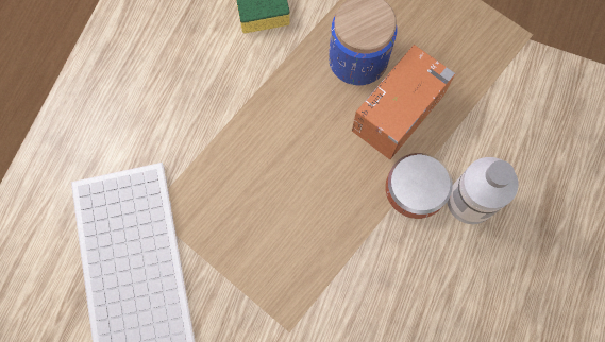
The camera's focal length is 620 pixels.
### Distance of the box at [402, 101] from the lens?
That's 82.3 centimetres.

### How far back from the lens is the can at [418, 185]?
Somewhere near 82.9 centimetres.

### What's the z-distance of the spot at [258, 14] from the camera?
90.3 centimetres from the camera.

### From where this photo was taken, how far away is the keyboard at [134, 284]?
Maybe 81.0 centimetres.

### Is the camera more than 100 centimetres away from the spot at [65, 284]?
No

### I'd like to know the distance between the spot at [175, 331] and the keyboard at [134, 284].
Just about 8.5 centimetres.

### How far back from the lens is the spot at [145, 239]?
Somewhere near 82.8 centimetres.

